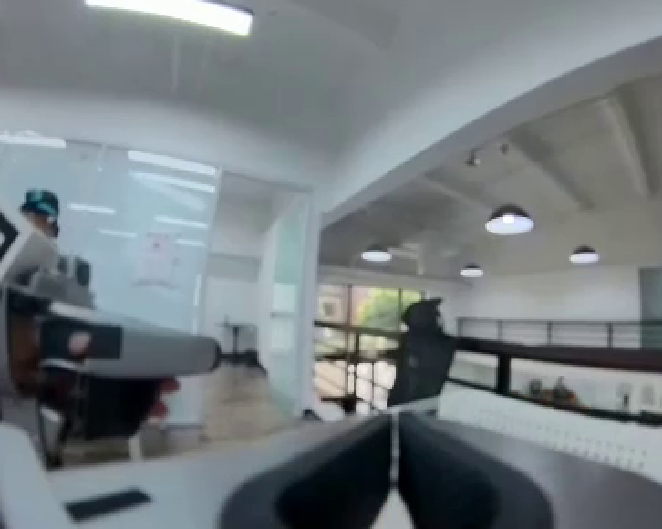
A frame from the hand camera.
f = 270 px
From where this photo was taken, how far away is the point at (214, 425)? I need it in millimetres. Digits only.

2255

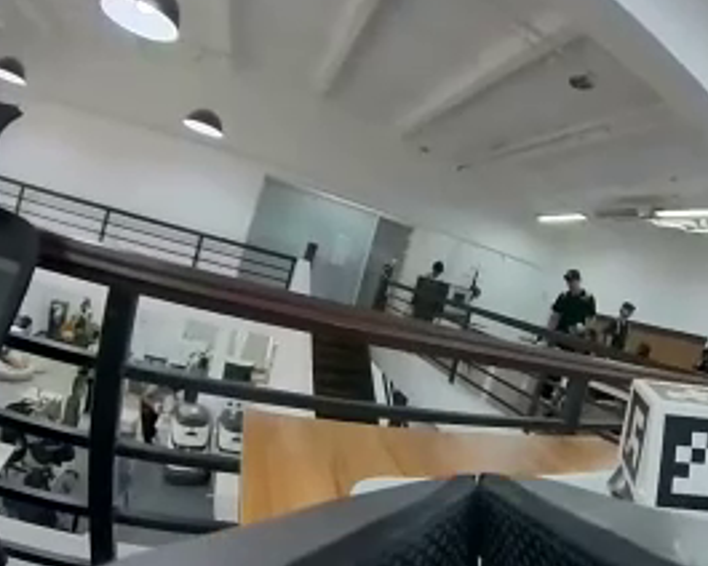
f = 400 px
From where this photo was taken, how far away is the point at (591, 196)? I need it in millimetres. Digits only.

5255

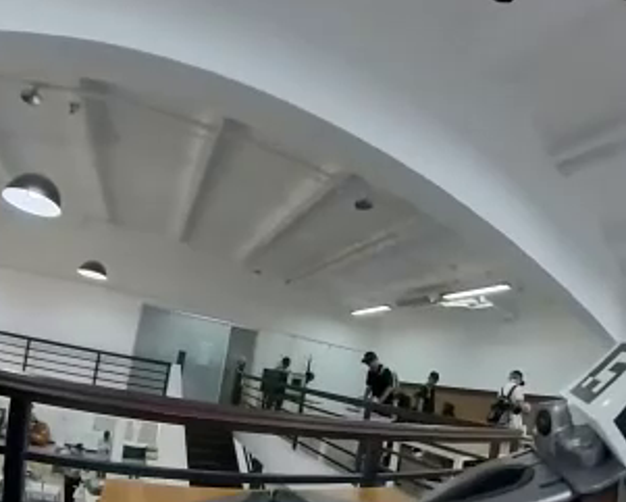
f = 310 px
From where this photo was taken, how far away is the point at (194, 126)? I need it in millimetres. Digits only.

3433

